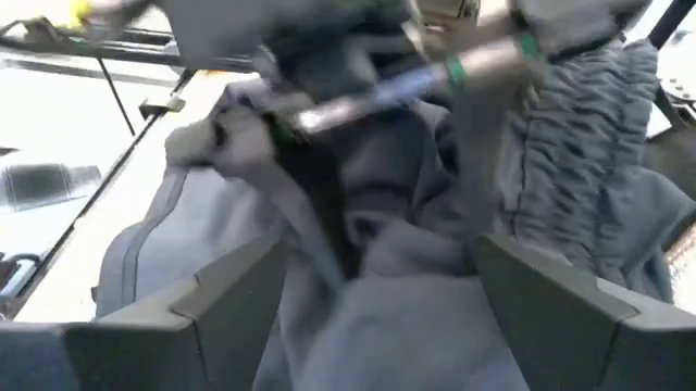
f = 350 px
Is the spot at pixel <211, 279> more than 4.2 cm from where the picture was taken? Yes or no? yes
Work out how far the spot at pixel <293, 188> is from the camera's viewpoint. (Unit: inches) Looks like 5.5 in.
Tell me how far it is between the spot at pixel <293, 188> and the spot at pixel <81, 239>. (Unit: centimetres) Close to 33.8 cm.
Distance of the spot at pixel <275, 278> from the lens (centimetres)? It's roughly 10.0 cm from the lens.
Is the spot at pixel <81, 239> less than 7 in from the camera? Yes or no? no
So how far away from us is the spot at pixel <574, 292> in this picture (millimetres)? Looks like 68 mm.
